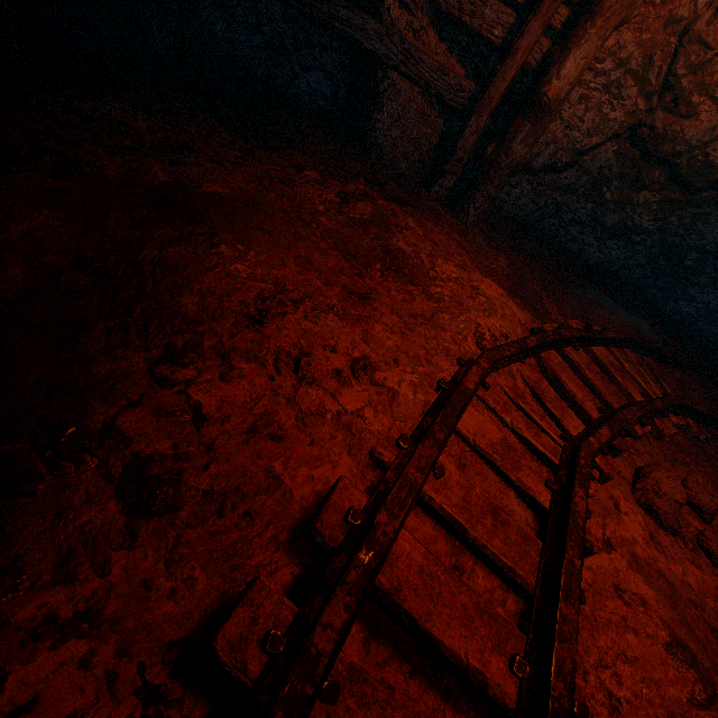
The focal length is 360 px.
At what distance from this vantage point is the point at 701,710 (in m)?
1.39

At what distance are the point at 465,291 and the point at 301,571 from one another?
2067 mm

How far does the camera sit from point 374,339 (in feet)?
6.05

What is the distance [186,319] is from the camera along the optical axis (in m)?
1.51

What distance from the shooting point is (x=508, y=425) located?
6.57ft

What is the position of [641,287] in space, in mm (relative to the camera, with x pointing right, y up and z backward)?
(4243, 1071, -5398)

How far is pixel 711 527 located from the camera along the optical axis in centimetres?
234

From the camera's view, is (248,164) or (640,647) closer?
(640,647)

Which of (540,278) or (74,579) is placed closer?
(74,579)

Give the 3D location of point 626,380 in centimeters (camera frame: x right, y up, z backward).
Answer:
(221, -18, -296)

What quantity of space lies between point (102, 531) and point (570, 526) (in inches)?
69.4

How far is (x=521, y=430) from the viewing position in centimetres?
198

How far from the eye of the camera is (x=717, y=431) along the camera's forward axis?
3.11 m

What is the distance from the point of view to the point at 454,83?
3.42m

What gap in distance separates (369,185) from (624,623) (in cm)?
342

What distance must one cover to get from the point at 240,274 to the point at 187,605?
1314 millimetres

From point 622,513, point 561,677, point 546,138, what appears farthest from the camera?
point 546,138

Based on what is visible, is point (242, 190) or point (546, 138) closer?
point (242, 190)

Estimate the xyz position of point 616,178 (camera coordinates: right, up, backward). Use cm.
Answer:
(319, 223, -445)

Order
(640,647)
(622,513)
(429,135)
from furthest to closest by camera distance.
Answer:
(429,135) → (622,513) → (640,647)

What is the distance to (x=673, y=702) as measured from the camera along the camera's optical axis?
1394 mm

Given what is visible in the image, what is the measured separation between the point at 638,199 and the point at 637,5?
2.24 m

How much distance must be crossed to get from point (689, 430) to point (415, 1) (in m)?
4.37
